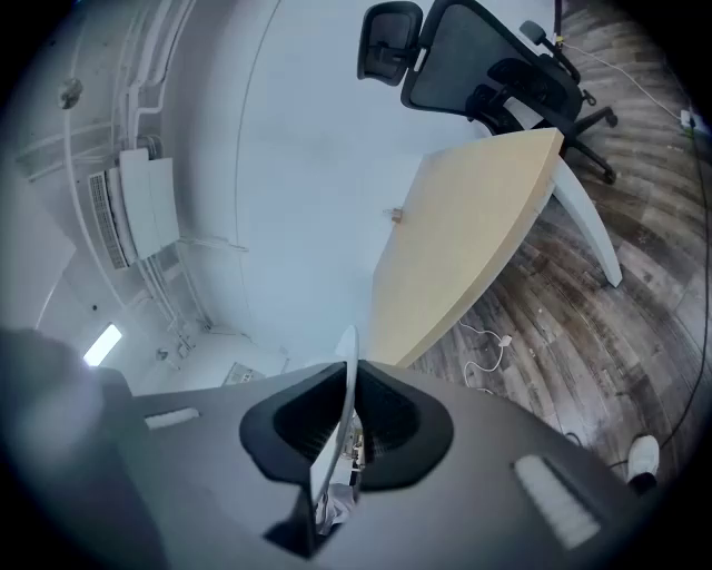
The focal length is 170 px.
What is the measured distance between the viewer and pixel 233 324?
2678mm

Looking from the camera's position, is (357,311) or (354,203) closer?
(354,203)

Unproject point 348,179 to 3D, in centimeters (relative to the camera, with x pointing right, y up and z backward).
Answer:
(-5.2, 70.0, -104.4)

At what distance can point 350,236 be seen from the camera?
129.5 centimetres

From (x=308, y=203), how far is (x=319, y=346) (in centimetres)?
197.9

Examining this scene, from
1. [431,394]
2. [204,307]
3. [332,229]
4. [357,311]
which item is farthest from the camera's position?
[204,307]

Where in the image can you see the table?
[466, 244]

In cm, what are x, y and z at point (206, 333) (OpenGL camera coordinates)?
(-299.9, -102.4, -262.9)

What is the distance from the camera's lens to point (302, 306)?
1.918 meters

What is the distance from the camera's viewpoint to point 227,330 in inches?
111.41

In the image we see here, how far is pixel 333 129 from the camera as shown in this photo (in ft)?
2.791

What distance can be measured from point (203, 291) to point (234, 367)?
1454 millimetres

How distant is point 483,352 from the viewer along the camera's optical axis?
0.806 m

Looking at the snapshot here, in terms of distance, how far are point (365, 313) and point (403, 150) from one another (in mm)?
1472

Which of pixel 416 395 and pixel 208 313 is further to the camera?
pixel 208 313

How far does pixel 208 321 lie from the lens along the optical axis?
2.777 metres

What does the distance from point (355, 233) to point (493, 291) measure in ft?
3.390

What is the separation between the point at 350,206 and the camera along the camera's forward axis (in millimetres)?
1155
